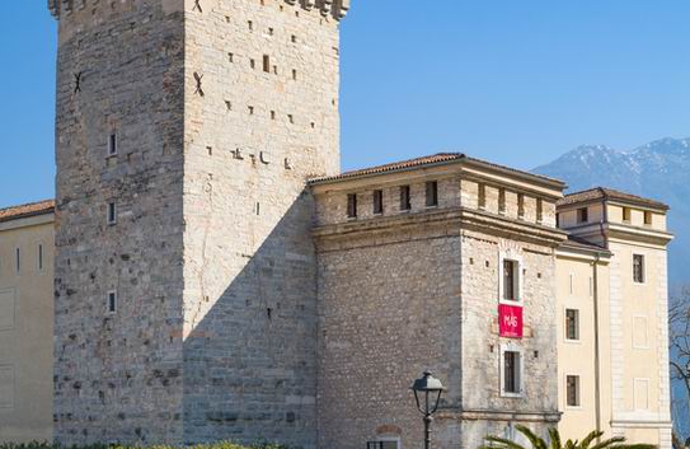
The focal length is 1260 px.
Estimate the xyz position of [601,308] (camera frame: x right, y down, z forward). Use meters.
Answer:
(9.44, 3.08, 46.81)

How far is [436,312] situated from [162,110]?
9.42 meters

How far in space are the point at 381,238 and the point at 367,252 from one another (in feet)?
2.45

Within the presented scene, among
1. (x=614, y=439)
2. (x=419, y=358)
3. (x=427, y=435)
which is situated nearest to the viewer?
(x=614, y=439)

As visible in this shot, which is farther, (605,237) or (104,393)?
(605,237)

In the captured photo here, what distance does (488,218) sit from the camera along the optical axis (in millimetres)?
34035

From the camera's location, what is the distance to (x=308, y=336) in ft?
120

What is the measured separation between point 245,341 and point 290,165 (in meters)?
5.44

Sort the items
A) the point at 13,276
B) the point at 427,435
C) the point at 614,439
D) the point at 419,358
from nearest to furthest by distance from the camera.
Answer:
1. the point at 614,439
2. the point at 427,435
3. the point at 419,358
4. the point at 13,276

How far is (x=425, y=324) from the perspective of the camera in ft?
111

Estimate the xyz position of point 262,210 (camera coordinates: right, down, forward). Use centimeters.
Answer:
(-236, -40, 3608)

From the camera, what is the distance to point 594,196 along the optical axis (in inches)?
1908

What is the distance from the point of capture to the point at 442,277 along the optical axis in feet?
110

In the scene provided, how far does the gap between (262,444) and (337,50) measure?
488 inches

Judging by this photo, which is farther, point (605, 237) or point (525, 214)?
point (605, 237)

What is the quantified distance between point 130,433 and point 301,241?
7336 millimetres

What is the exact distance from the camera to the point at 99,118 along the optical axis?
1461 inches

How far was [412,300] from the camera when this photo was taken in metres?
34.2

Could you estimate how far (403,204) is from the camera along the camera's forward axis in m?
34.7

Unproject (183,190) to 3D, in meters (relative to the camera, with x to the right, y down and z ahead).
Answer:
(-4.37, -0.93, 34.12)

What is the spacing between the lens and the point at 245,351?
115 ft

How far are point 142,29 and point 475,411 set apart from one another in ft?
46.5

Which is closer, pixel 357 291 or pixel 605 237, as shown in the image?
pixel 357 291
